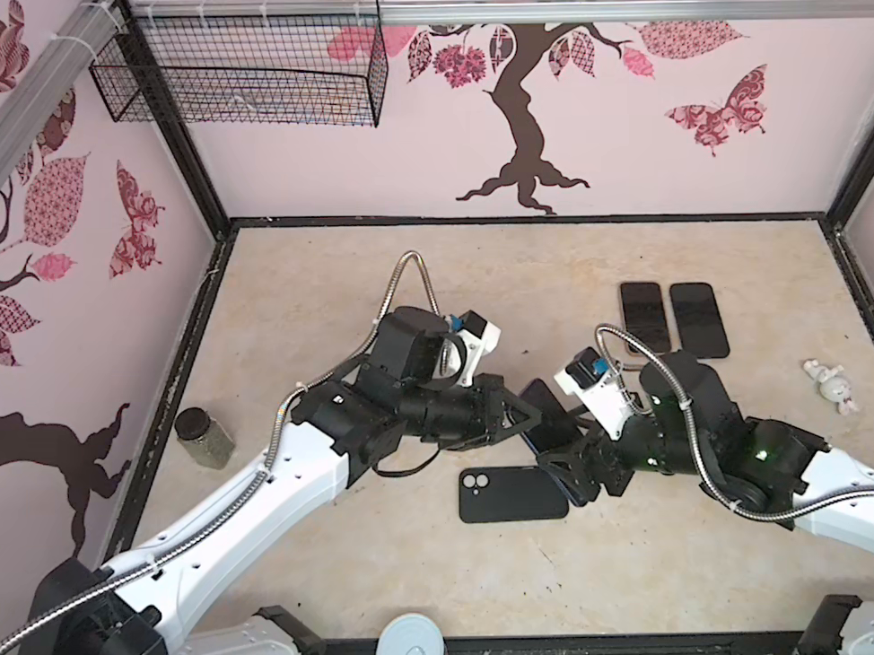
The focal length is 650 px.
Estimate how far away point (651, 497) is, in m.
0.903
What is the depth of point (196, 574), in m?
0.437
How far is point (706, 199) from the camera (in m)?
1.238
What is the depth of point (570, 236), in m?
1.232
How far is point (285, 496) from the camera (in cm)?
49.5
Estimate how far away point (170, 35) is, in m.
0.949
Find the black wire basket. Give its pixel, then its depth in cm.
(186, 52), 96.7 cm
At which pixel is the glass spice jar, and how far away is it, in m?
(201, 435), 0.863 m
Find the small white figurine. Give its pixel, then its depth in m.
(834, 387), 0.979 m
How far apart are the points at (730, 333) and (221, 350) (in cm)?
83.1
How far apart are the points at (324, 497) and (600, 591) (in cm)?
45.8
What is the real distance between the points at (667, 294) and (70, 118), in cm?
91.9
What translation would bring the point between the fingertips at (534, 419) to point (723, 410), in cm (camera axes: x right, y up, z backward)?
16.6, 4.1, 15.5
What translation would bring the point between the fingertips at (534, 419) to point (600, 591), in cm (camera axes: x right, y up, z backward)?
8.8, -23.5, -7.6
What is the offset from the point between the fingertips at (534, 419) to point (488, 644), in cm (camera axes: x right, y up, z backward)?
-5.4, -27.9, -3.4
